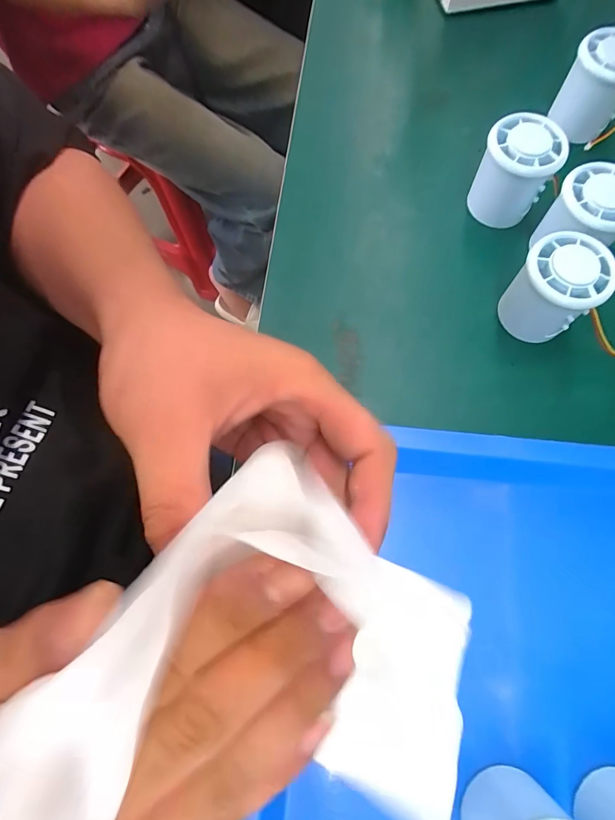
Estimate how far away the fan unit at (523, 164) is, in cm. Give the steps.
Endpoints: (551, 120), (475, 219)
True size ~ 10.0 cm
Size in pixels = sqrt((551 - 475)**2 + (219 - 120)**2) = 125 px
Focal length ~ 390 px
Depth = focal length * true size / size in pixels = 390 * 10.0 / 125 = 31.2 cm
